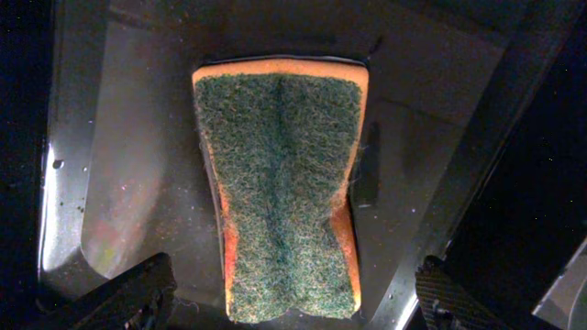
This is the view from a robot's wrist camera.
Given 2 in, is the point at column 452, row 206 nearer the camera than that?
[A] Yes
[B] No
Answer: [B]
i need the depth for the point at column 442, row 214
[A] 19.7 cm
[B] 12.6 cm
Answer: [B]
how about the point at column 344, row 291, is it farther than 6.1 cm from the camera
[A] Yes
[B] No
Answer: [A]
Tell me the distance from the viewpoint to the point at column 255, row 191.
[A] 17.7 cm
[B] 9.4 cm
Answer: [B]
